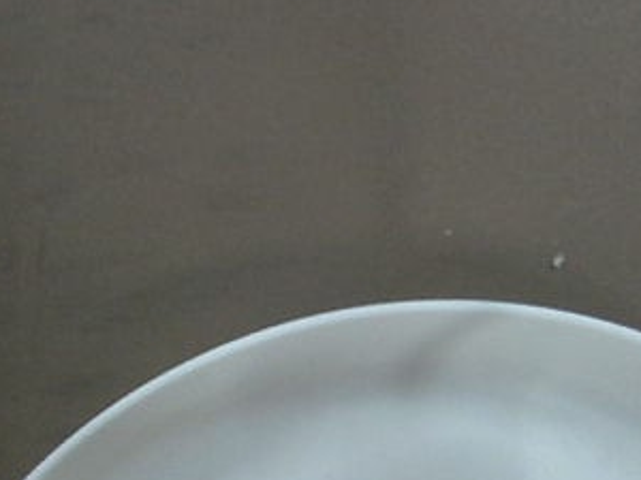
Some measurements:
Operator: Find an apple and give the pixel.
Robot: There isn't an apple in this view.
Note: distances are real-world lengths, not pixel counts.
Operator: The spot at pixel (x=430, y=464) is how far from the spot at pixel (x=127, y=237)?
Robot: 66 millimeters
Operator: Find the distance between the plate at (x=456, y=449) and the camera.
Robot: 165 millimeters
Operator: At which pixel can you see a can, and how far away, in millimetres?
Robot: I don't see the can anywhere in the frame.
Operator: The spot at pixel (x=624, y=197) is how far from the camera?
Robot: 181 millimeters
